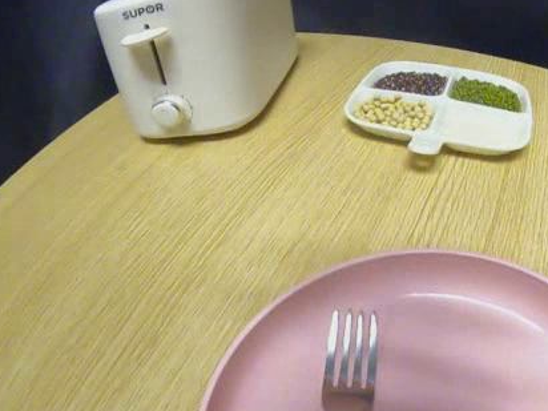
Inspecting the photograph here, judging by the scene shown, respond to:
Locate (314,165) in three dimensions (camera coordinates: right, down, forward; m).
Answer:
(0.030, -0.036, 0.338)

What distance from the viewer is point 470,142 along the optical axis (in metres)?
0.31

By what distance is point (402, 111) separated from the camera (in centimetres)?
36.9

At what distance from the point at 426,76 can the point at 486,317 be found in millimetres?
329

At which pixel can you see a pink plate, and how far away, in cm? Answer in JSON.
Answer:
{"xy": [526, 389], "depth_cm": 16.1}

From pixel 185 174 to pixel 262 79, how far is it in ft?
0.41

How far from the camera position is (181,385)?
0.20 m

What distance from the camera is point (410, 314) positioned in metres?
0.20

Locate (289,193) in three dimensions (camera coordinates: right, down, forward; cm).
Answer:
(1.1, -1.0, 31.5)

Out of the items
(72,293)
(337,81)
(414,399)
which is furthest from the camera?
(337,81)

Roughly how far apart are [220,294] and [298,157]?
15.4cm

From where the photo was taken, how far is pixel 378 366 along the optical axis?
7.34 inches

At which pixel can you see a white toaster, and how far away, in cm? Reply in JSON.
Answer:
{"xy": [196, 43], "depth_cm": 32.1}

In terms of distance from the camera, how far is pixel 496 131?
0.33 metres

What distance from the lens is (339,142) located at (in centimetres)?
36.1

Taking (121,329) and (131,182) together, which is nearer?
(121,329)

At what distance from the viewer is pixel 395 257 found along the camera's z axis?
8.29 inches

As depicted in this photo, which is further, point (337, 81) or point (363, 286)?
point (337, 81)

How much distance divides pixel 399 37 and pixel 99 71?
23.86 inches
